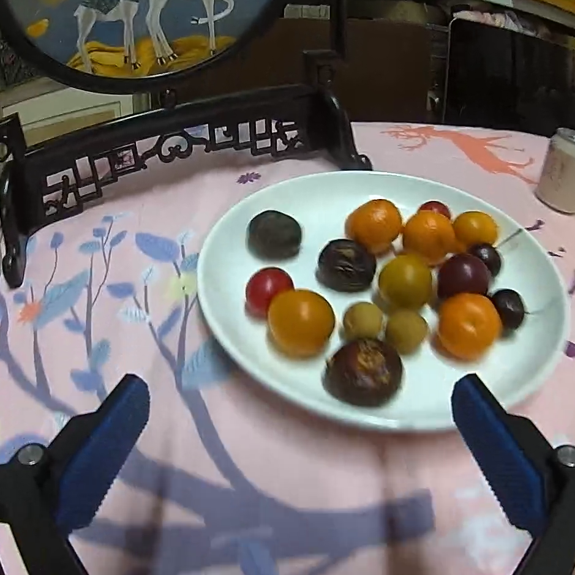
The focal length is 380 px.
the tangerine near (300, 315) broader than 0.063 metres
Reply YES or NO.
NO.
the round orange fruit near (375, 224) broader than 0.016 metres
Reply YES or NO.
YES.
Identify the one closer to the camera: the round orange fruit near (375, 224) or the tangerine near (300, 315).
The tangerine.
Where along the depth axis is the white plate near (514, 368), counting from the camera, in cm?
19.4 centimetres.
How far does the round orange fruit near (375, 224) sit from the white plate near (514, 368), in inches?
5.4 inches.
